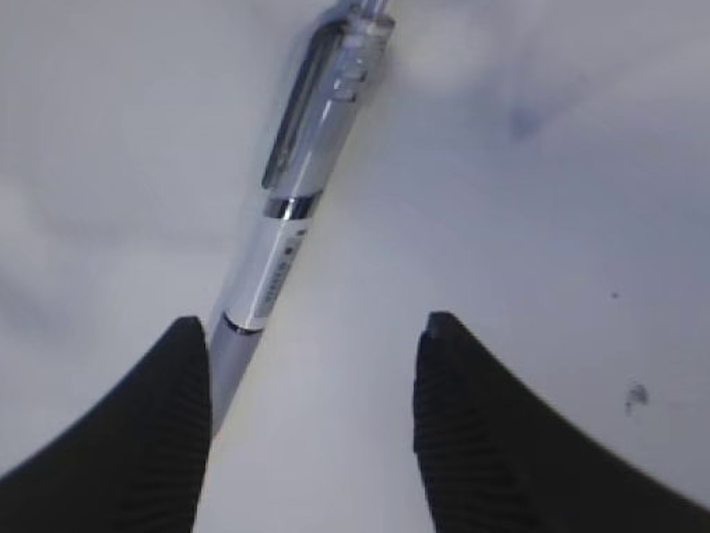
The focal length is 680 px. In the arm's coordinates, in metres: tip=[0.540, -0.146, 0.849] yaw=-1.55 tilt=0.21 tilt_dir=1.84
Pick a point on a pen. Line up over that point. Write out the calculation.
Pen: at (305, 175)
Spot straight below the gripper: (347, 195)
Gap right in the picture ≈ -0.009 m
Gap up in the picture ≈ 0.008 m
Picture right, in the arm's axes = (cos(yaw), sin(yaw)) = (cos(-1.55), sin(-1.55)) = (0.021, -1.000)
Picture up, in the arm's axes = (-sin(yaw), cos(yaw)) = (1.000, 0.021)
Move = gap right * picture right + gap up * picture up = -0.009 * (0.021, -1.000) + 0.008 * (1.000, 0.021) = (0.008, 0.009) m
New position = tip + move = (0.540, -0.146) + (0.008, 0.009) = (0.548, -0.137) m
Distance to move = sqrt(0.008^2 + 0.009^2) = 0.012 m
Lined up before moving (within 0.02 m)? 0.012 < 0.02, so yes
